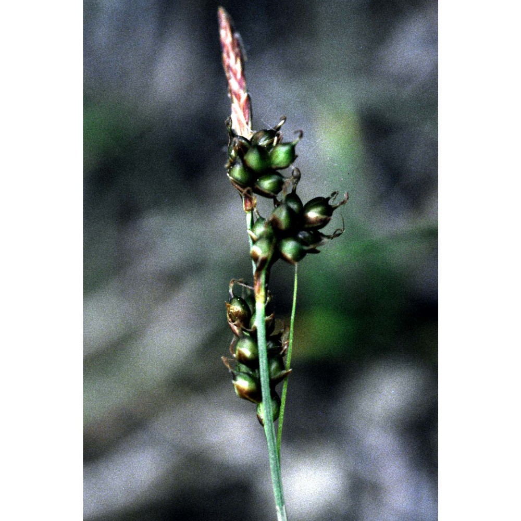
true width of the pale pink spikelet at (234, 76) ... 2 millimeters
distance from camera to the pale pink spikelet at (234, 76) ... 82 millimeters
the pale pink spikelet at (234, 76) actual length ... 15 millimeters
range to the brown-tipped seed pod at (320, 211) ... 83 millimeters
